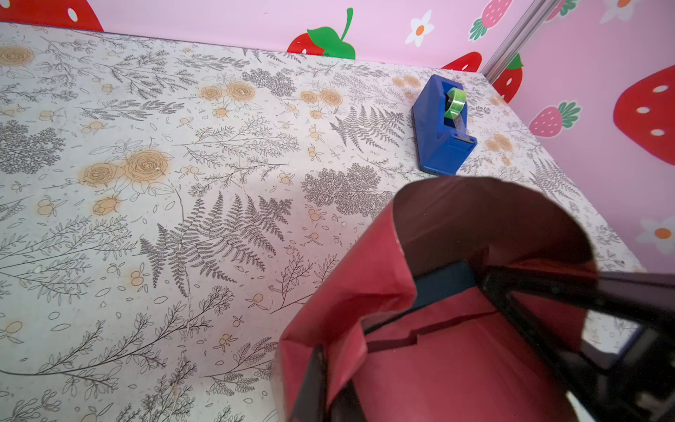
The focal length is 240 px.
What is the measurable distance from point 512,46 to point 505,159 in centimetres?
34.6

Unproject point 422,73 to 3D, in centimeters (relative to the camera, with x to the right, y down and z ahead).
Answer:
(21.7, -31.7, 53.9)

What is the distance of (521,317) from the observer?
12.8cm

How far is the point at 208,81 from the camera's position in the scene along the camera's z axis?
352mm

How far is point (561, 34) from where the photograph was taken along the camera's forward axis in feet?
1.711

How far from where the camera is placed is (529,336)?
0.125m

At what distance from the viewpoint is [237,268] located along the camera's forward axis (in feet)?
0.788

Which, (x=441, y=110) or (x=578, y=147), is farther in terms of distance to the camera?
(x=578, y=147)

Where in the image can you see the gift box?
(445, 281)

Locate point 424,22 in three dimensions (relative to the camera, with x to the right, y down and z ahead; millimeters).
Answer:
(206, -397, 504)

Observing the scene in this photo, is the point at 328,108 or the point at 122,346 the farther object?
the point at 328,108

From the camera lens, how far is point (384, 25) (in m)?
0.485

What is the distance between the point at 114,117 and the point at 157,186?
11.2 centimetres

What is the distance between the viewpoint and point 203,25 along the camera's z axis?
1.305 ft

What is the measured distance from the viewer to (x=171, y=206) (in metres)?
0.252

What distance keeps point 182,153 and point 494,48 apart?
764 millimetres

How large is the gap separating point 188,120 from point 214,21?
0.692ft

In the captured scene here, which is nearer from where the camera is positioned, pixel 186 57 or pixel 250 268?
pixel 250 268
